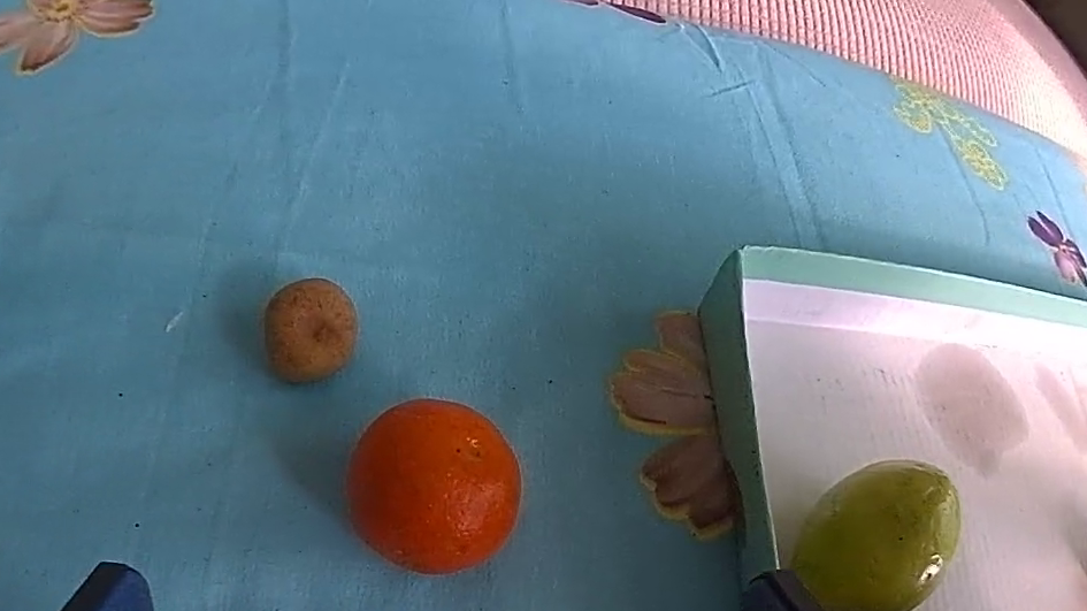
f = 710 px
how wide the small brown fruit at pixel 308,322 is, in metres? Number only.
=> 0.024
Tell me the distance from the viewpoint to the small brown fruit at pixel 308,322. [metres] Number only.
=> 0.173
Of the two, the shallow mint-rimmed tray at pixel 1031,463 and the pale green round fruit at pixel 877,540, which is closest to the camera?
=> pale green round fruit
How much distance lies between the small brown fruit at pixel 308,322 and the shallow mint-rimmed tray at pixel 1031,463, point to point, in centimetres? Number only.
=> 25.3
